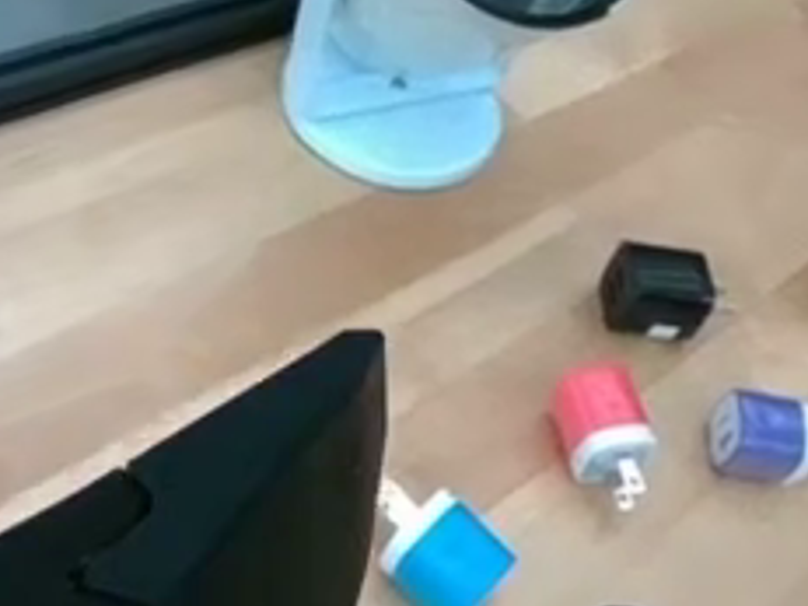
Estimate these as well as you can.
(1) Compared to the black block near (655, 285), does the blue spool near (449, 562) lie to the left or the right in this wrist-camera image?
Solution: left
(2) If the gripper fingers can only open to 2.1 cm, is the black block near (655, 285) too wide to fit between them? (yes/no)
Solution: yes
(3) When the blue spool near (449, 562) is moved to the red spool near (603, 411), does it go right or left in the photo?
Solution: right
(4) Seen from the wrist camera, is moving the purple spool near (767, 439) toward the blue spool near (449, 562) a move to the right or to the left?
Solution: left
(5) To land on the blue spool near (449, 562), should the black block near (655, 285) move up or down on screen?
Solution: down
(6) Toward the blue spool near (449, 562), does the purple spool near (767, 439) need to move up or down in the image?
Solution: down
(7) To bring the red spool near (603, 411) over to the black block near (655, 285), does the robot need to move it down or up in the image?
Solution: up
